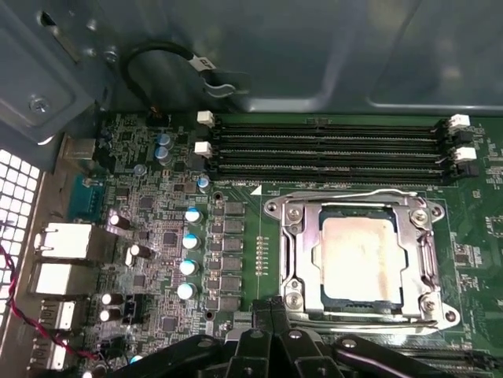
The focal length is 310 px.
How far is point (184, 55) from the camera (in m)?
0.16
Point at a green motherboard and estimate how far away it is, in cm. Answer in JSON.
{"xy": [154, 198], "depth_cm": 18.7}
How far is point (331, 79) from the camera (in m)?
0.17
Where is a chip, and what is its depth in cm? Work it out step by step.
Position in the image: (229, 283)
Opposite edges: (220, 283), (240, 283)
Apparent size = 240 - 220 = 20 px
True size ≈ 1.1 cm
Depth = focal length × true size / apparent size = 310 × 1.1 / 20 = 17.1 cm
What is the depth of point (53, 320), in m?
0.15
